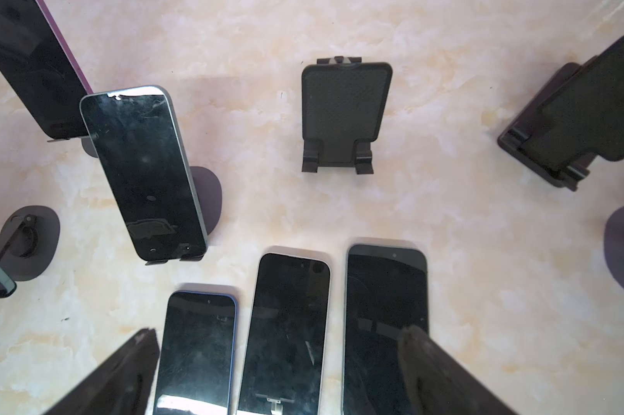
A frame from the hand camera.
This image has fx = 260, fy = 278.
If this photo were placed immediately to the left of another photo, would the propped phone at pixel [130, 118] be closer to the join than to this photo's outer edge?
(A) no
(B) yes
(A)
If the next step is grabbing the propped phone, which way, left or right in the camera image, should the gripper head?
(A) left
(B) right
(A)
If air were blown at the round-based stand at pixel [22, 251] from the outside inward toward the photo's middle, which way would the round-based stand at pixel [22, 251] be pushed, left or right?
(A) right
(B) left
(A)
